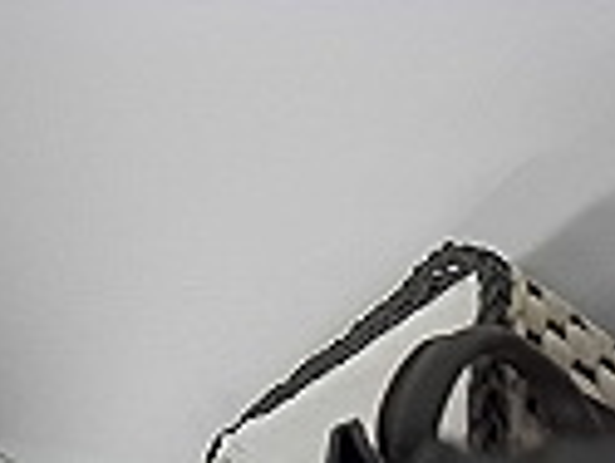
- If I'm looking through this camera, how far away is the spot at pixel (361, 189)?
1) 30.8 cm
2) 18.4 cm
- 1) 30.8 cm
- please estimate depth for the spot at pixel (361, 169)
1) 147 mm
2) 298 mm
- 2) 298 mm
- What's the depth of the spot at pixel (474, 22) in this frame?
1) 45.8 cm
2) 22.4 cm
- 2) 22.4 cm
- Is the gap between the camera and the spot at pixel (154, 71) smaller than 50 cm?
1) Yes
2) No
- 1) Yes
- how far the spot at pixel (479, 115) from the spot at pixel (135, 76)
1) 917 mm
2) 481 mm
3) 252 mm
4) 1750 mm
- 3) 252 mm
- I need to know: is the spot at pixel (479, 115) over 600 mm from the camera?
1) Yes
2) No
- 2) No
